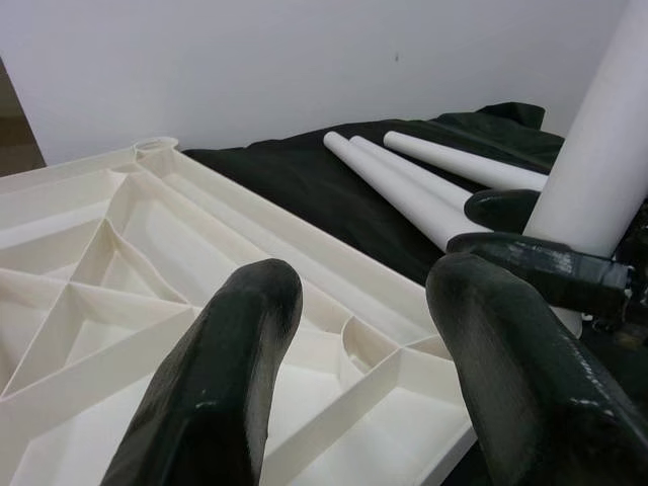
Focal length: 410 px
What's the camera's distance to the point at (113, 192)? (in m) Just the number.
0.420
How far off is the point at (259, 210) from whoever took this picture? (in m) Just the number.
0.364
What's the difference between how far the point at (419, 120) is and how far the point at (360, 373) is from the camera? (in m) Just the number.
0.478
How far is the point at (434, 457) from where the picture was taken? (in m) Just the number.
0.192
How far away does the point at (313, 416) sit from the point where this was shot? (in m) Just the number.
0.180
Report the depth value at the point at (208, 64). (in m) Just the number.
0.543
